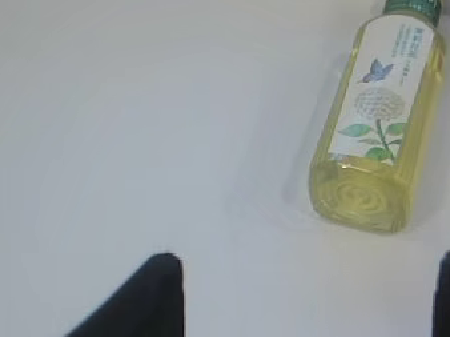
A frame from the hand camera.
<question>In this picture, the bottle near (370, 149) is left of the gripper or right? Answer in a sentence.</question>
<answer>Aligning the TCP with the bottle near (370, 149) requires a shift to the right.</answer>
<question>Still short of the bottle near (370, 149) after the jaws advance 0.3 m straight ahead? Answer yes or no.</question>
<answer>no</answer>
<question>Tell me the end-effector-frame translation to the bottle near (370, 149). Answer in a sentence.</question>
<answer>Shift 0.037 m to the right, 0.069 m down and 0.229 m forward.</answer>
